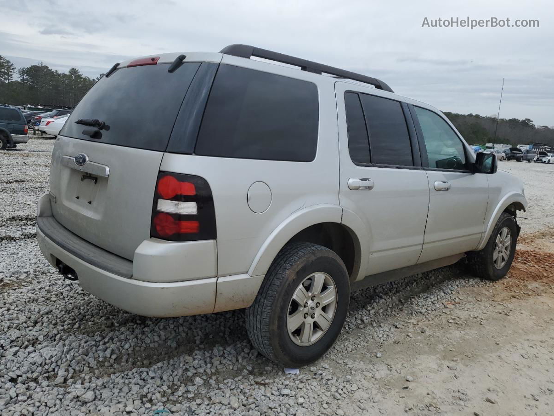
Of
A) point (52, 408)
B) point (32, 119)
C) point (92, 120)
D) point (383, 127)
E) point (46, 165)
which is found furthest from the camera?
point (32, 119)

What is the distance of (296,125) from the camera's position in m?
2.75

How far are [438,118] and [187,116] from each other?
2.76m

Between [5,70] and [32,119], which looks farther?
[5,70]

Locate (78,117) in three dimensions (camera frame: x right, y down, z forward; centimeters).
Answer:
(-140, -63, 302)

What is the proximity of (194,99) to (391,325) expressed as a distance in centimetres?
249

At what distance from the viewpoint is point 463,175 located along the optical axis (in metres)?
4.09

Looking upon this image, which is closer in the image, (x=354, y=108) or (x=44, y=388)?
(x=44, y=388)

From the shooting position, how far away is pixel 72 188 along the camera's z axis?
281 centimetres

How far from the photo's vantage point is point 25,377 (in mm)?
2544

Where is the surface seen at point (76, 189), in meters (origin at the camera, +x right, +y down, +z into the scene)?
(-1.29, -0.12, 2.77)

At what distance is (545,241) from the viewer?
7.13 meters

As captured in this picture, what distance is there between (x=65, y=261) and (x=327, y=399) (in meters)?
1.79

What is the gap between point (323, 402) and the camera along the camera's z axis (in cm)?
254

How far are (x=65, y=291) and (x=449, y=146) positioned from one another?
373 centimetres

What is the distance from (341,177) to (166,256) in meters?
1.32

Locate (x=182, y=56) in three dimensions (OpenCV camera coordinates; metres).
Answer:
(-0.56, -0.90, 2.54)

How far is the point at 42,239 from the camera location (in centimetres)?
293

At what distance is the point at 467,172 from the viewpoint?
13.6 feet

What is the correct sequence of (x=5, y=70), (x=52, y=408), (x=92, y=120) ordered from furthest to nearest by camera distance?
(x=5, y=70)
(x=92, y=120)
(x=52, y=408)

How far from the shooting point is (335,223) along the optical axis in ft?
9.97

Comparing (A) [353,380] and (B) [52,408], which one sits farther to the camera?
(A) [353,380]

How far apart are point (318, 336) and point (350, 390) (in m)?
0.39
